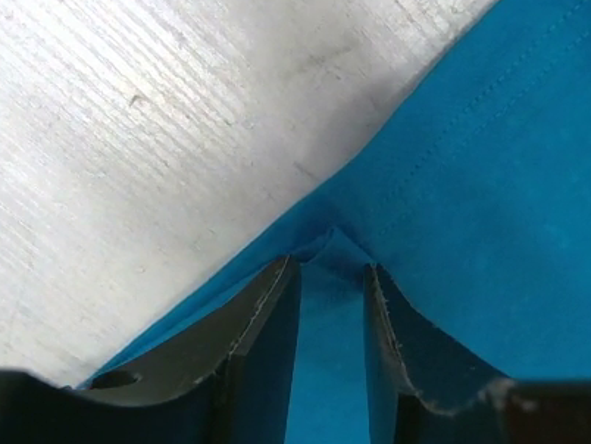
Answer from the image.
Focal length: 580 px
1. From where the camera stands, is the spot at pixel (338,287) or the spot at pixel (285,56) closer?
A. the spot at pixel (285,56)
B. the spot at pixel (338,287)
A. the spot at pixel (285,56)
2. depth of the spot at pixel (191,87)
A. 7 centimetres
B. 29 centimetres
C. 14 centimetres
C. 14 centimetres
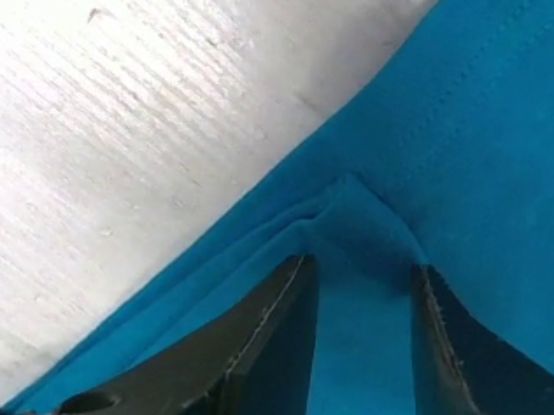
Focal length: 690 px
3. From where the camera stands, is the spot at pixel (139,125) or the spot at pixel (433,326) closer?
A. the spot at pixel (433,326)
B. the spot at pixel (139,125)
A. the spot at pixel (433,326)
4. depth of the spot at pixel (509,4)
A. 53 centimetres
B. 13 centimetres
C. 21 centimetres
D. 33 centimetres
B. 13 centimetres
